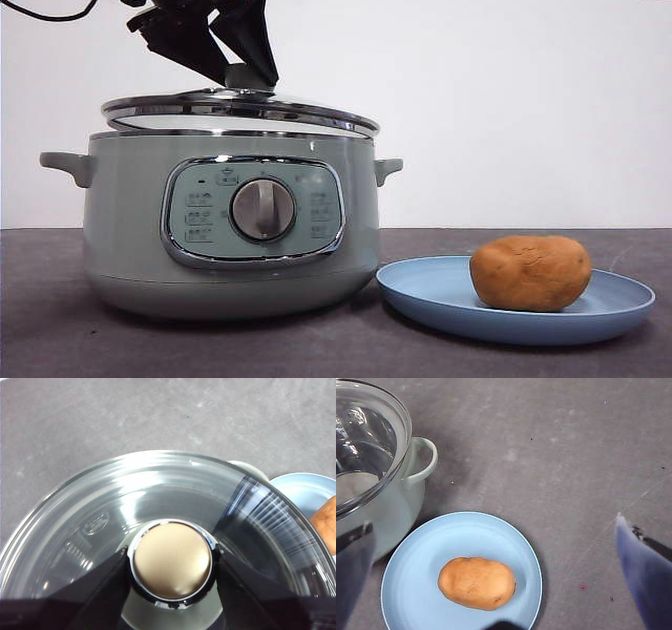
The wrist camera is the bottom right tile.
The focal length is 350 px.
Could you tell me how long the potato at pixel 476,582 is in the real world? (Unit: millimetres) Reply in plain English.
The object referred to as the potato at pixel 476,582 is roughly 91 millimetres long.
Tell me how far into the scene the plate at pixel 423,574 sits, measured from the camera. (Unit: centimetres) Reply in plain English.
Along the camera's viewing axis, the plate at pixel 423,574 is 46.2 centimetres out.
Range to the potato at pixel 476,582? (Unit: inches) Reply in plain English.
The camera is separated from the potato at pixel 476,582 by 15.9 inches.
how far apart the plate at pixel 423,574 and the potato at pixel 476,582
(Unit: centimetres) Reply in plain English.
Measured point to point, the plate at pixel 423,574 and the potato at pixel 476,582 are 9.5 centimetres apart.
